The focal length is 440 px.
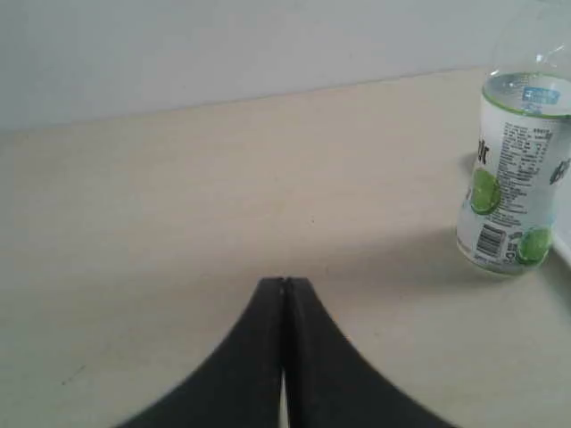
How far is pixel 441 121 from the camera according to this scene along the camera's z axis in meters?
0.57

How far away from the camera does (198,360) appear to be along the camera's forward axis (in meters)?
0.32

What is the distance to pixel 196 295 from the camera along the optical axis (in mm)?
366

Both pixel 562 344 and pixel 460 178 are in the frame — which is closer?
pixel 562 344

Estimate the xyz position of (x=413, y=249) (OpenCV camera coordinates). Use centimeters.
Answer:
(11.5, 4.9, 39.0)

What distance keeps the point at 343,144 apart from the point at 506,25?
345mm

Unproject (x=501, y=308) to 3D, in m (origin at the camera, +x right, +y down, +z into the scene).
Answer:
(0.165, 0.086, 0.335)

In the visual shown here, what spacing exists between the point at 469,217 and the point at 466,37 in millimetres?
427

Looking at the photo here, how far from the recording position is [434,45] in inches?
26.14

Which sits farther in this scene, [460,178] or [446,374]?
[460,178]

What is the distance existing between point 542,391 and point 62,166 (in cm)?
53.8

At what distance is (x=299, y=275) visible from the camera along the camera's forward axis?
1.231ft

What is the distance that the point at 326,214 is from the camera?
0.44 m

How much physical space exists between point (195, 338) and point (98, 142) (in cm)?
36.2

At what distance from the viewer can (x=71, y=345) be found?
0.34 meters

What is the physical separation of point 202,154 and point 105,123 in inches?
7.32

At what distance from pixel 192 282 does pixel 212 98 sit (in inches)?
14.02

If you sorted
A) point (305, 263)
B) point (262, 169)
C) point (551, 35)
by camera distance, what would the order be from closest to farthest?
point (551, 35) → point (305, 263) → point (262, 169)

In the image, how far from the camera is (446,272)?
36.7 centimetres

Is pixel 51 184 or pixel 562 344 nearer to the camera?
pixel 562 344

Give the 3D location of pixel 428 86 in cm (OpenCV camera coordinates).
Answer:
(21.7, -16.2, 66.0)

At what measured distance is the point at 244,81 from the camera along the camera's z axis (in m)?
0.65

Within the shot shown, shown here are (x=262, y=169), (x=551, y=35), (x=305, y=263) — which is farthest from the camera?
(x=262, y=169)
